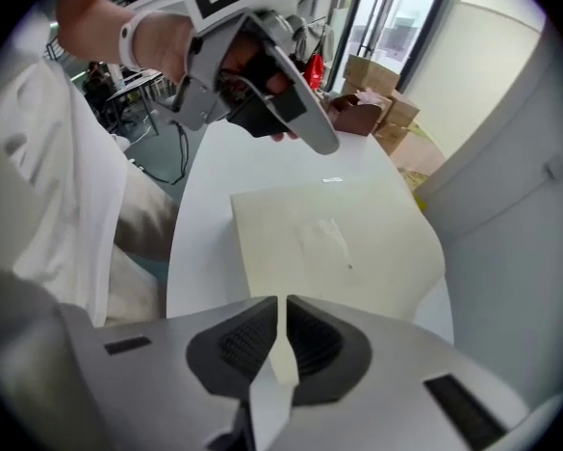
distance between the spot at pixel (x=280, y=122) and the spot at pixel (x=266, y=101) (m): 0.05
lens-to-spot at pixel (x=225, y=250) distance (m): 0.23
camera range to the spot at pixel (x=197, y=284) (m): 0.20
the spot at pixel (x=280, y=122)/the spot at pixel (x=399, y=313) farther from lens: spot at pixel (x=399, y=313)
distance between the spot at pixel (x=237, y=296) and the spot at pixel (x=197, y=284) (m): 0.06
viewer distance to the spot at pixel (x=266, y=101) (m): 0.09
